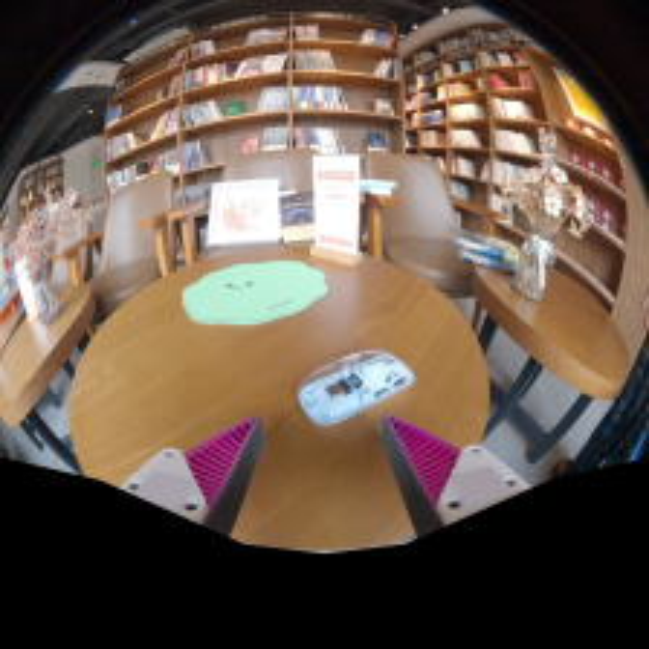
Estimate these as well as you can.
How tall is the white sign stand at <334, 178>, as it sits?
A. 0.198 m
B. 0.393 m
A
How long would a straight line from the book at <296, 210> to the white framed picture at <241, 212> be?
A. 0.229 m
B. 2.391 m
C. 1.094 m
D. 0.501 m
A
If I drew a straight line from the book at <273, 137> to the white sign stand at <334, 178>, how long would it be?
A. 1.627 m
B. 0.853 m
A
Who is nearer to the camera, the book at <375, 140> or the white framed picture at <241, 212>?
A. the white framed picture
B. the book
A
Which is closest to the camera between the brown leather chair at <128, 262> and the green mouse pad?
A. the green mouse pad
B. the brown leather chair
A
